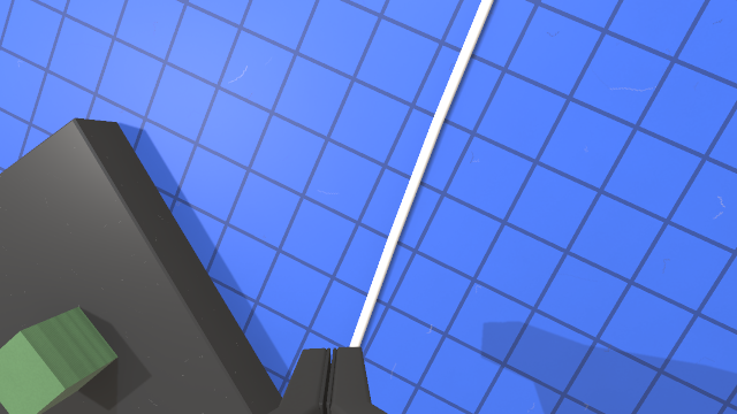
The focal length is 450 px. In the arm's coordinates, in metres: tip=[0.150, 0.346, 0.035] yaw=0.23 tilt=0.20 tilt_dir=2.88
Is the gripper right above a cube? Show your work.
Cube: at (51, 362)
Spot straight below the gripper: (373, 294)
Error right in the picture ≈ -0.104 m
Error up in the picture ≈ -0.011 m
Picture right, in the arm's axes = (cos(yaw), sin(yaw)) = (cos(0.23), sin(0.23)) = (0.974, 0.228)
Picture up, in the arm's axes = (-sin(yaw), cos(yaw)) = (-0.228, 0.974)
Move = error right × picture right + error up × picture up = -0.104 × (0.974, 0.228) + (-0.011) × (-0.228, 0.974) = (-0.099, -0.034) m
New position = tip + move = (0.150, 0.346) + (-0.099, -0.034) = (0.051, 0.312) m
Distance to move = √((-0.099)² + (-0.034)²) = 0.105 m
Lined up (within 0.02 m)? 0.105 ≥ 0.02, so no
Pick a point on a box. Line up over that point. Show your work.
Box: at (121, 280)
Spot straight below the gripper: (373, 294)
Error right in the picture ≈ -0.093 m
Error up in the picture ≈ 0.011 m
Picture right, in the arm's axes = (cos(yaw), sin(yaw)) = (cos(0.23), sin(0.23)) = (0.974, 0.228)
Picture up, in the arm's axes = (-sin(yaw), cos(yaw)) = (-0.228, 0.974)
Move = error right × picture right + error up × picture up = -0.093 × (0.974, 0.228) + 0.011 × (-0.228, 0.974) = (-0.093, -0.010) m
New position = tip + move = (0.150, 0.346) + (-0.093, -0.010) = (0.057, 0.336) m
Distance to move = √((-0.093)² + (-0.010)²) = 0.094 m
Lined up to begin with (within 0.02 m)? 0.094 ≥ 0.02, so no
